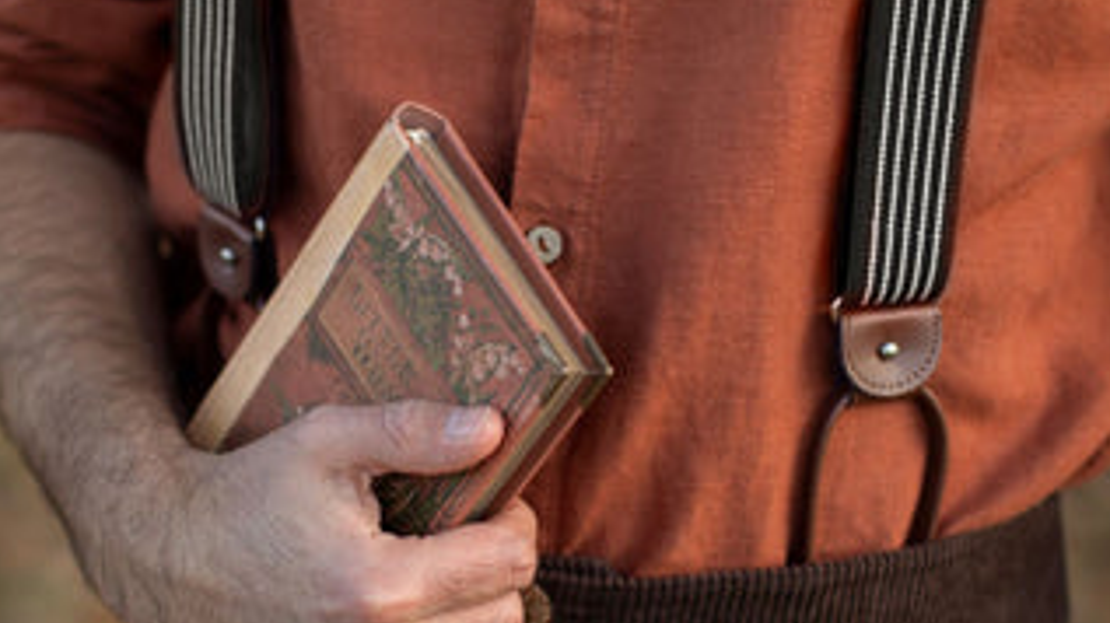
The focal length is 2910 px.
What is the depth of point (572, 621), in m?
1.003
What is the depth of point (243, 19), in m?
1.022
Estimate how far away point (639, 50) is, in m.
0.968
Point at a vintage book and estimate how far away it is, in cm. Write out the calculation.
Pixel: (414, 323)
Opposite edges: (351, 173), (498, 505)
Apparent span = sqrt((498 - 351)^2 + (505 - 173)^2) = 363 px
Real span ≈ 11.8 cm
Depth = focal length * real span / apparent span = 2910 * 11.8 / 363 = 94.6 cm
